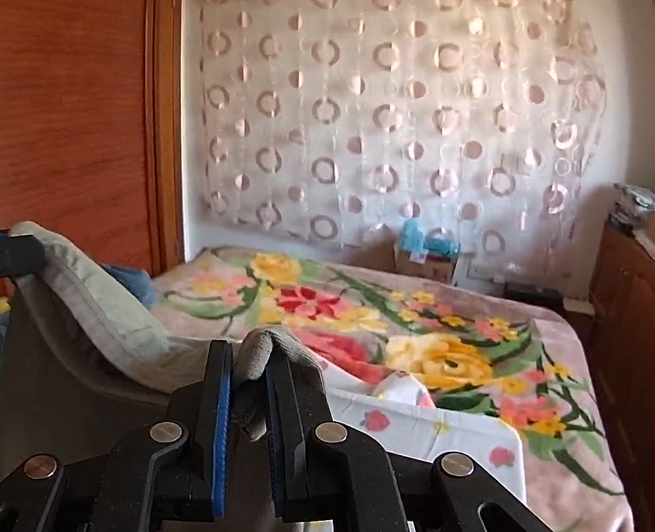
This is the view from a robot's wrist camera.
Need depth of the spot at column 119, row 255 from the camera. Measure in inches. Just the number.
42.4
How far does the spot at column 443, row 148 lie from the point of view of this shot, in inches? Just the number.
68.7
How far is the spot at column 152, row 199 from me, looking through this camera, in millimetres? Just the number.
1175
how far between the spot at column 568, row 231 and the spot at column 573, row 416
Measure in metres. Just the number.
1.196
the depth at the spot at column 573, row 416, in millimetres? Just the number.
755
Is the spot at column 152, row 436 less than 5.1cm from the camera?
Nope.
